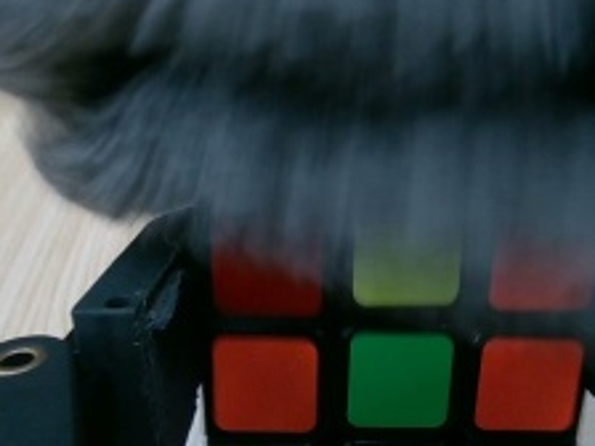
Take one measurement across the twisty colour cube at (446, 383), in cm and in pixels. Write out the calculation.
Real size ≈ 5.5 cm
Endpoints: (205, 383), (580, 383)
Apparent size = 580 - 205 = 375 px
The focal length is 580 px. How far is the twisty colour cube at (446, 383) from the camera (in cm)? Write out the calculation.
Distance from the camera = focal length * real size / apparent size = 580 * 5.5 / 375 = 8.5 cm
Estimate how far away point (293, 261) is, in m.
0.081
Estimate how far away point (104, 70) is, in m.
0.081
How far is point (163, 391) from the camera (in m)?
0.076
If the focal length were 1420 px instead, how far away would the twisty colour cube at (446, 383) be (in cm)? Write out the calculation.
Distance from the camera = focal length * real size / apparent size = 1420 * 5.5 / 375 = 20.8 cm
